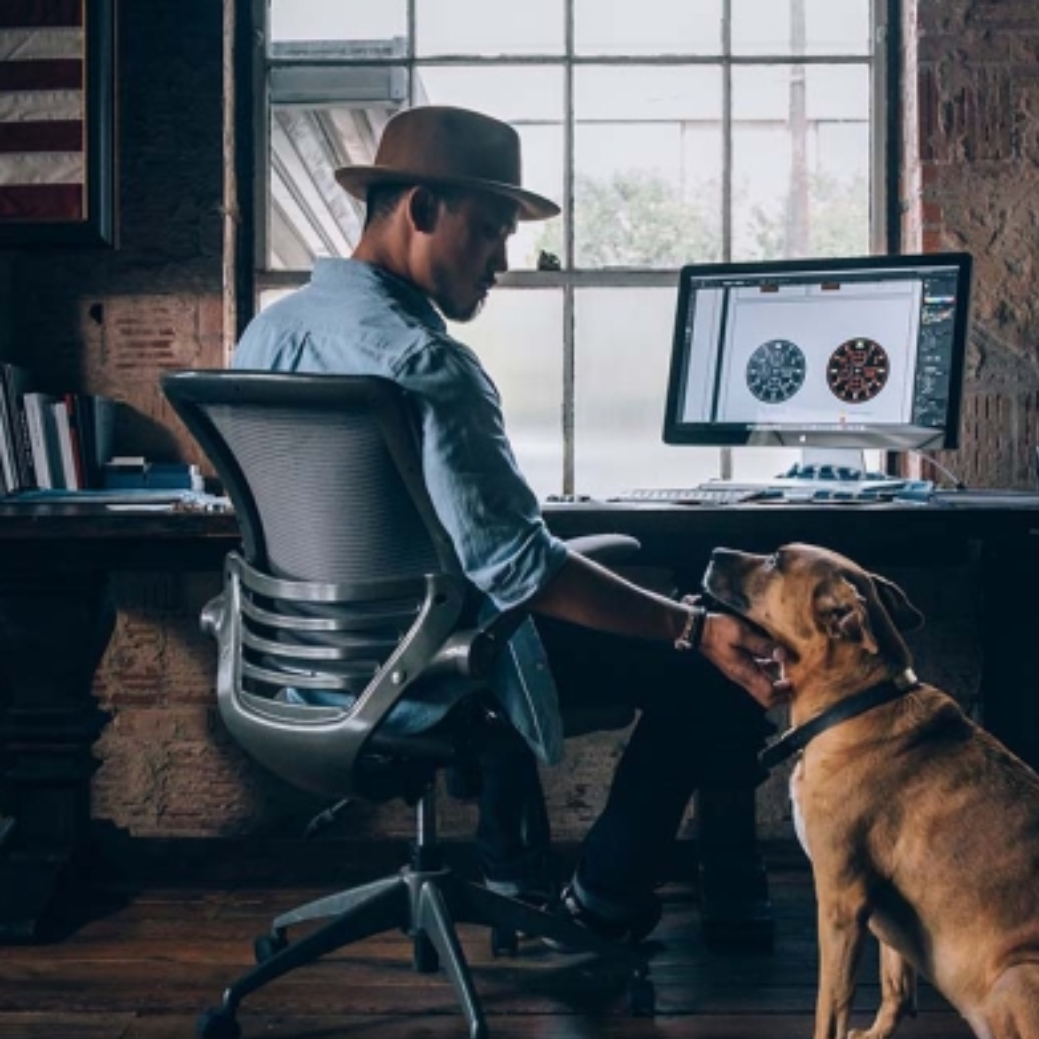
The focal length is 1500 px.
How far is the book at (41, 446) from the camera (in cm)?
319.1
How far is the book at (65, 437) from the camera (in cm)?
321.1
